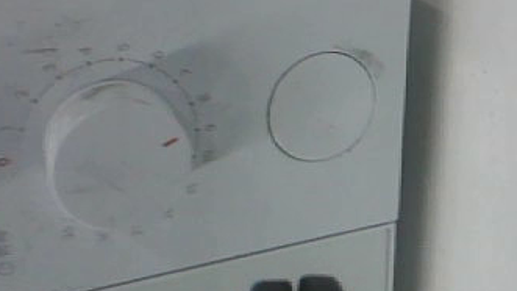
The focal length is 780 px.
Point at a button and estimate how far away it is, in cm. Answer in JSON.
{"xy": [322, 107], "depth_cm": 23.4}
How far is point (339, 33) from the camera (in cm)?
22.8
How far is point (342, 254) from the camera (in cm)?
26.0
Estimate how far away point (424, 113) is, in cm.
26.4
